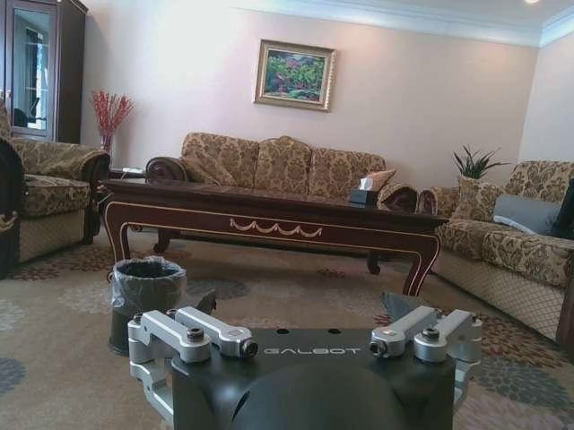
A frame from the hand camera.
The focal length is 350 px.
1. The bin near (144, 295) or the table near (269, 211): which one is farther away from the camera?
The table.
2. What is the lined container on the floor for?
Holding trash
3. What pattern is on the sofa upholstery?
Floral pattern
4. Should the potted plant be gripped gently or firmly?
Gently
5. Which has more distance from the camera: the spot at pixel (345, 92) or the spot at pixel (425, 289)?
The spot at pixel (345, 92).
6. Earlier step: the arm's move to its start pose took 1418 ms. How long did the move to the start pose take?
1418 ms
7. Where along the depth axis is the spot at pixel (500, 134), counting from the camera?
Approximately 12.5 ft.
